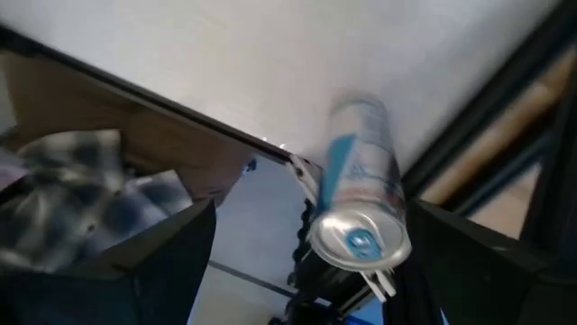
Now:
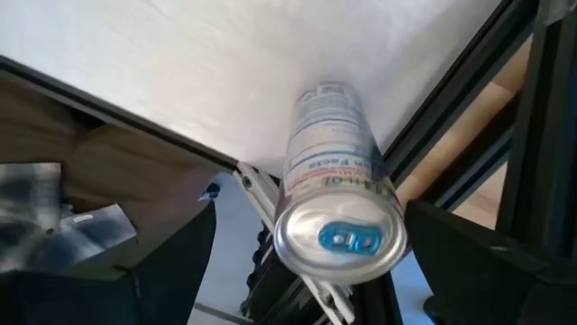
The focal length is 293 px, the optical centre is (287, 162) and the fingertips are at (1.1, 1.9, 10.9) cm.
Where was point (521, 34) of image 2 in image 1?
[569, 40]
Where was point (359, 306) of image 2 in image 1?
[400, 283]
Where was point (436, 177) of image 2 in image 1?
[476, 170]
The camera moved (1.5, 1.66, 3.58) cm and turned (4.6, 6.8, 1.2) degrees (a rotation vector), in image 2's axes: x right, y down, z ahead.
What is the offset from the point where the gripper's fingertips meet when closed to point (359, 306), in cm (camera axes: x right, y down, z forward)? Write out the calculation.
Match in image 1: (400, 283)
Lens distortion: small
Corrected for the turn = (400, 283) rotated by (-4.6, -6.8, -1.2) degrees = (368, 304)
Shift in x = 368 - 359 = 9 px, too small to triangulate
Estimated depth ≈ 18.2 cm
Right of the camera = (x - centre x) × depth / focal length = (359 - 287) × 18.2 / 293 = 4.5 cm
Down from the camera = (y - centre y) × depth / focal length = (306 - 162) × 18.2 / 293 = 8.9 cm
From the fingertips = (right, down, depth) - fingertips = (4.5, 8.9, 18.2) - (1.1, 1.9, 10.9) = (3.4, 7.0, 7.3) cm
Between the fingers? no
